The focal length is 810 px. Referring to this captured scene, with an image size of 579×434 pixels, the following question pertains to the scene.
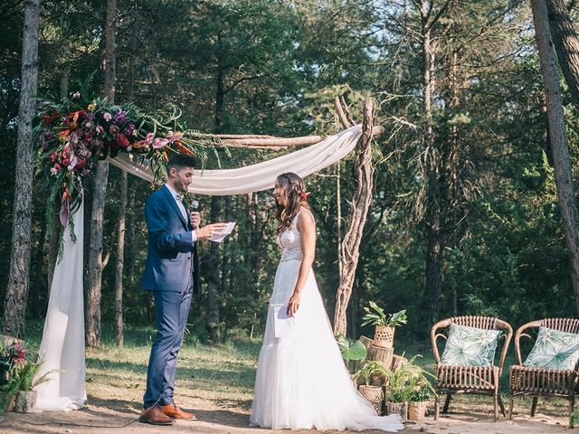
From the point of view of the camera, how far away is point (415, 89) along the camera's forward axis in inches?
733

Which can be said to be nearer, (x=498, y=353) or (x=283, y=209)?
(x=283, y=209)

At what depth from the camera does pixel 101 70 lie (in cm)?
1647

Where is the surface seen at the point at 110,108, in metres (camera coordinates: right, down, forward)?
(-1.59, -0.96, 7.18)

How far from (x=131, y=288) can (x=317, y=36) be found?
853 centimetres

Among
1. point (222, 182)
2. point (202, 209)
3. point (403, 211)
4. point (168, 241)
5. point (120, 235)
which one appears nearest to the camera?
point (168, 241)

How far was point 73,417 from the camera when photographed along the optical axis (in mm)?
6531

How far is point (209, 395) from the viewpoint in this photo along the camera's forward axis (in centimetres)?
846

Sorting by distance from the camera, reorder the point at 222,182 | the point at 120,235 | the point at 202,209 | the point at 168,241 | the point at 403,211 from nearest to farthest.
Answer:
the point at 168,241 → the point at 222,182 → the point at 120,235 → the point at 403,211 → the point at 202,209

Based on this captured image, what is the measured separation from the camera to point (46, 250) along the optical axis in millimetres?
23469

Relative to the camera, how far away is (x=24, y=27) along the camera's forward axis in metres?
10.2

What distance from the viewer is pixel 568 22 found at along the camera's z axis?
991cm

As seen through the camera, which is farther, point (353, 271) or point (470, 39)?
point (470, 39)

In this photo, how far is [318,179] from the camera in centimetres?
1920

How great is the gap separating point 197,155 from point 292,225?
1600 millimetres

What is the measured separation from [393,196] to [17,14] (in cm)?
884

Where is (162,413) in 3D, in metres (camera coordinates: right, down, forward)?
(-0.99, 1.53, 6.29)

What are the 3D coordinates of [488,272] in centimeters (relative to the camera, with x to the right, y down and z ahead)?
(338, 94, 1370)

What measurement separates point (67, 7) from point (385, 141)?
678 cm

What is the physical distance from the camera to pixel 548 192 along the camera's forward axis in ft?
44.6

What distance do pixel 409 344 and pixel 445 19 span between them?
7.91 metres

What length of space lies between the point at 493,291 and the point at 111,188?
8789mm

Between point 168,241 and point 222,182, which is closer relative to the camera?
point 168,241
